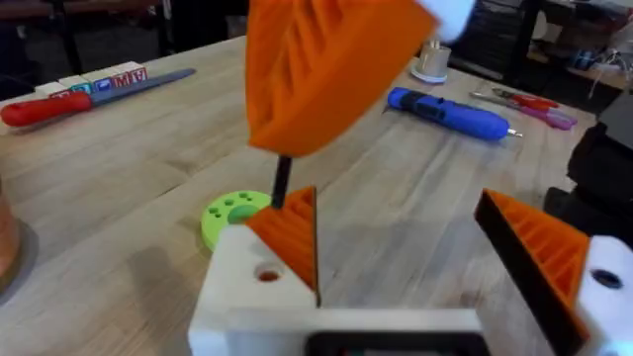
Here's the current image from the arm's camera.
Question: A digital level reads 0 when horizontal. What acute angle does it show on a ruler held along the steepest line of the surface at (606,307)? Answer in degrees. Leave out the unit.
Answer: 11

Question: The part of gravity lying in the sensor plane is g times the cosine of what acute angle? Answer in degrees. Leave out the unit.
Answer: 37

